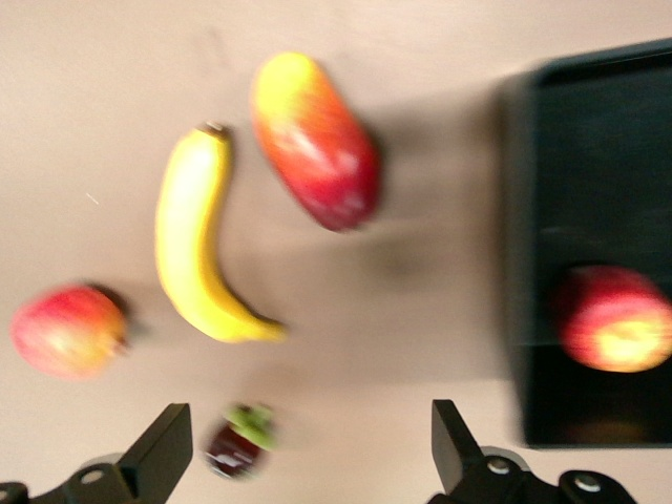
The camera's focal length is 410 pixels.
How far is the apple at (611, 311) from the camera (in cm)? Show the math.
Physical span ≈ 7.6 cm
Edge pixels: (611, 266), (611, 372)
Apparent span = 372 - 266 = 106 px
Distance from the camera = focal length * physical span / apparent span = 410 * 7.6 / 106 = 29.4 cm
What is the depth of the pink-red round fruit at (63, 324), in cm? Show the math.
Physical span ≈ 8.1 cm
Edge pixels: (39, 297), (103, 368)
Apparent span = sqrt((103 - 39)^2 + (368 - 297)^2) = 96 px
Distance from the camera = focal length * physical span / apparent span = 410 * 8.1 / 96 = 34.6 cm
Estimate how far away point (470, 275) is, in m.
0.333
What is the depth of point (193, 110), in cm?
30.4
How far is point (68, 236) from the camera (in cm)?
36.3
